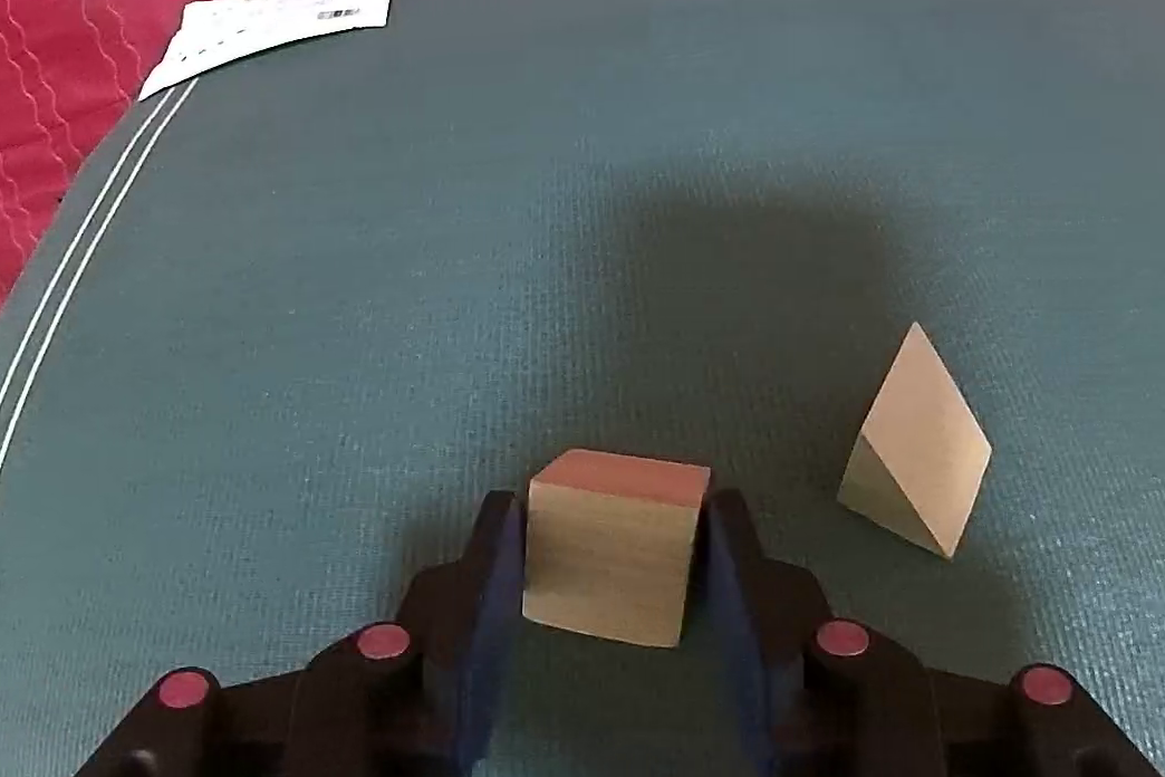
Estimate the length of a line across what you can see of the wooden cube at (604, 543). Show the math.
Physical span ~ 3.0 cm
Edges: (527, 528), (691, 560)
Span in the image = sqrt((691 - 527)**2 + (560 - 528)**2) = 167 px
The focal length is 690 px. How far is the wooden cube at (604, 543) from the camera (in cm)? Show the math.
Distance = focal length * physical span / span in the image = 690 * 3.0 / 167 = 12.4 cm
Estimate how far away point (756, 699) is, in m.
0.075
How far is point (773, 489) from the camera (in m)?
0.138
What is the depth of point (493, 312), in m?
0.176
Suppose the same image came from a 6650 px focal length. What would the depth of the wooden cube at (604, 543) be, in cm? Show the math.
Distance = focal length * physical span / span in the image = 6650 * 3.0 / 167 = 119.5 cm
